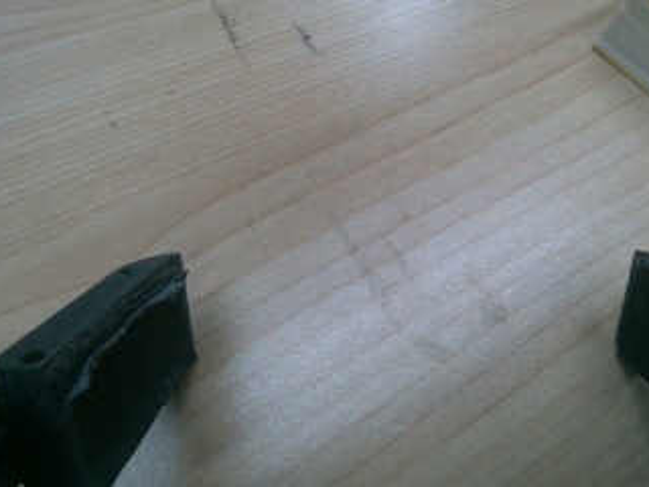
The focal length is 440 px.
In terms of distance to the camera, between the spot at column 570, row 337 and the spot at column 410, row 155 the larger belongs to the spot at column 410, row 155.
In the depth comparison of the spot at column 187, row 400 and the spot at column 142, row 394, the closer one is the spot at column 142, row 394.
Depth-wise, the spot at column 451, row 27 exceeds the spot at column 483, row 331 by 4 cm.
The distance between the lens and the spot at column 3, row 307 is 11 cm.
